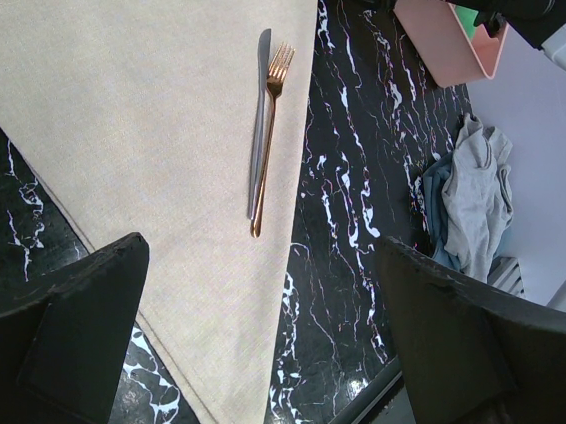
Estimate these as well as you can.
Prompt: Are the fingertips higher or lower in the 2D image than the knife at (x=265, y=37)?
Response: lower

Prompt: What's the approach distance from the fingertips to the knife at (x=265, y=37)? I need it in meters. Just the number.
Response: 0.329

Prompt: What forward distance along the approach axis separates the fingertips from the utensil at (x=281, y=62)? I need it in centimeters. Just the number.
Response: 31.7

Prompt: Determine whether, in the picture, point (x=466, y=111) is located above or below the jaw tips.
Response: above

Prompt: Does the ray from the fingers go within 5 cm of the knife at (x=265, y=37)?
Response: no

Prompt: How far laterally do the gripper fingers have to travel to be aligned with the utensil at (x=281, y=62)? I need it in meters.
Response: right: 0.015

